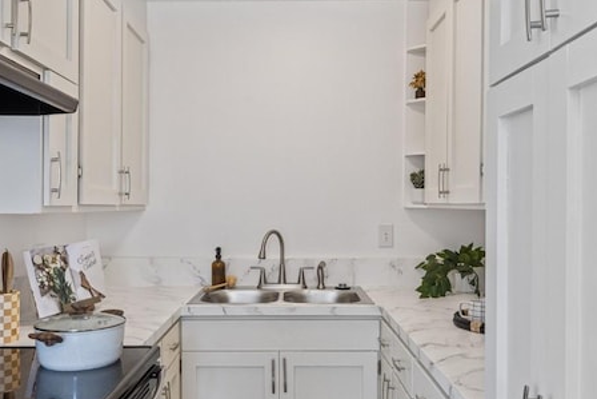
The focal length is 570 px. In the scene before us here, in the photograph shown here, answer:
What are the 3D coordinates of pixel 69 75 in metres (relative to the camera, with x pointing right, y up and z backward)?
(-0.75, 0.41, -1.86)

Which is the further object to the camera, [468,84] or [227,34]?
[227,34]

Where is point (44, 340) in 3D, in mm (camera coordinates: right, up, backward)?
(-643, -358, -1421)

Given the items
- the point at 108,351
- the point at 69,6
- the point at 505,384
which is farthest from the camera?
the point at 69,6

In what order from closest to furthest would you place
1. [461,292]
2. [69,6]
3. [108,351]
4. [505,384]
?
[505,384] → [108,351] → [69,6] → [461,292]

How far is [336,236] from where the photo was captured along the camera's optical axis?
3061mm

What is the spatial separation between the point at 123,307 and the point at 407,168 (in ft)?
5.23

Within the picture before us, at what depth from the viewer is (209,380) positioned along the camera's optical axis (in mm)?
2492

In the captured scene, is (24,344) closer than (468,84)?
Yes

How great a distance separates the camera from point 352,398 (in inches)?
99.4

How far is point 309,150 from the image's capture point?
3.07 meters

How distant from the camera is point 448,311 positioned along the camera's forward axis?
7.62 ft

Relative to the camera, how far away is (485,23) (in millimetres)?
1965

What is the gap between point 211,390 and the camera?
8.18ft

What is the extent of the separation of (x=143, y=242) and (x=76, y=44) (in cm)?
135

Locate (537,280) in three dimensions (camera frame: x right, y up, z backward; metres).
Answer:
(0.37, -0.13, -0.90)

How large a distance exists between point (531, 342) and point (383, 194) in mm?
2168

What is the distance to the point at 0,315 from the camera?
169 cm

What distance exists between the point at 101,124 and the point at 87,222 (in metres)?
0.92

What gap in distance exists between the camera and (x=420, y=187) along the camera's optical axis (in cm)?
290

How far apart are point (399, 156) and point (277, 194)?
0.67m

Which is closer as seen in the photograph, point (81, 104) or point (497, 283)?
point (497, 283)

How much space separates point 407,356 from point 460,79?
1.08 metres
